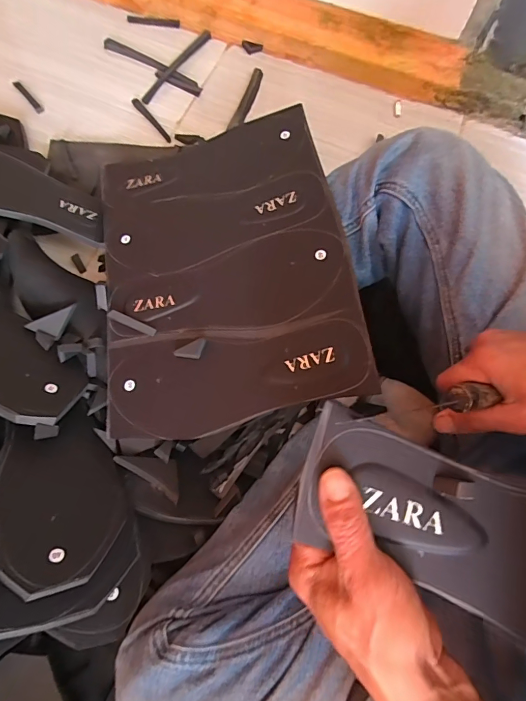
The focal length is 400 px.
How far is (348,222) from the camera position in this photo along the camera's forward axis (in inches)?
16.55

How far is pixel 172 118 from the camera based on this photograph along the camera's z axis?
23.91 inches

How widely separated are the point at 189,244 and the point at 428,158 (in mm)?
251

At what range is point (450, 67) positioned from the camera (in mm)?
613

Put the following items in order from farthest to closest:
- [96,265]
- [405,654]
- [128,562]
[96,265]
[128,562]
[405,654]

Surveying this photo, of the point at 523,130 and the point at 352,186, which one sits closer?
the point at 352,186

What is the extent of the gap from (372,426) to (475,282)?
21.3 centimetres

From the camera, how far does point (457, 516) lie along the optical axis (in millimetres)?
227

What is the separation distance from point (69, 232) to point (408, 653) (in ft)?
1.68

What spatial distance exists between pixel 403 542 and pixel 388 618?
4.1 cm

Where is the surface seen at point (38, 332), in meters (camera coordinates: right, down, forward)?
(-0.238, -0.019, 0.428)

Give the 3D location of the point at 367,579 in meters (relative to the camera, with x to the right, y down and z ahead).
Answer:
(0.053, 0.117, 0.207)

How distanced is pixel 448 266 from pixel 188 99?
0.48 metres

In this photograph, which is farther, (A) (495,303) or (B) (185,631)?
(A) (495,303)

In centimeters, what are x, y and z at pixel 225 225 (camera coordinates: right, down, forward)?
(-4.1, -13.7, 44.5)

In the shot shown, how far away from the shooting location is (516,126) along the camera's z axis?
623mm

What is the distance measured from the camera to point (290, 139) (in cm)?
46.2

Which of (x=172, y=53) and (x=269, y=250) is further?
(x=172, y=53)

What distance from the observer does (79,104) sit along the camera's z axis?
603 millimetres

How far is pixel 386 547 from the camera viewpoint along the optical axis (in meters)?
0.23

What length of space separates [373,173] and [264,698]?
0.45 m

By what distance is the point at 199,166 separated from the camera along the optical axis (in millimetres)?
481

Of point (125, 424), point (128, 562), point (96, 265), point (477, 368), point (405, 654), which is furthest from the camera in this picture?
point (96, 265)
